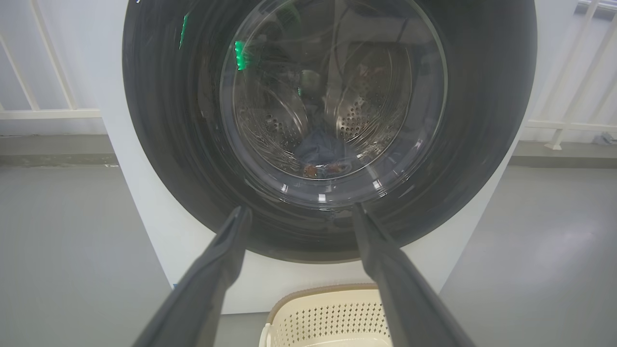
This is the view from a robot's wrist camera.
Prompt: Camera distance of pixel (75, 102)?
Response: 99.9 cm

Prompt: Roughly how far is pixel (215, 133) from pixel (449, 102) in the actual scene?
Response: 32.8 cm

Prompt: How far is pixel (215, 133) from me, looking through this camera?
Response: 32.2 cm

Prompt: How far back from the lens is pixel (558, 285)?
Response: 72.2 cm

Prompt: In terms of depth, which comes first from the camera: pixel (422, 18) or pixel (304, 207)?
Response: Pixel (422, 18)

Prompt: From the camera's point of view, is pixel (489, 31) or pixel (449, 102) farther away?
Response: Pixel (449, 102)

Prompt: Judging from the image, how far is pixel (558, 285) from pixel (75, 102)?
Response: 198.8 cm

